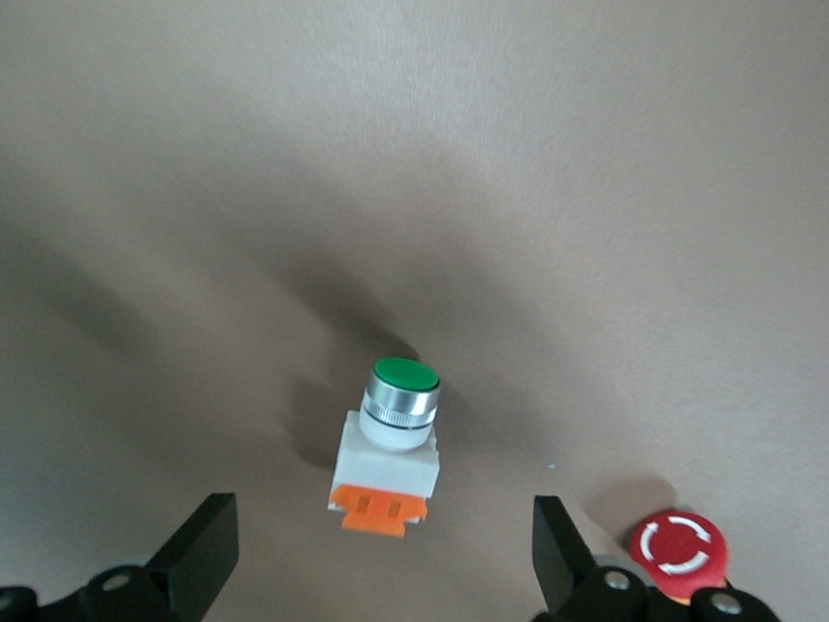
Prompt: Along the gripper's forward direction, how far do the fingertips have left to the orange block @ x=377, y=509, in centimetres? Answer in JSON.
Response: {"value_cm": 2.2}

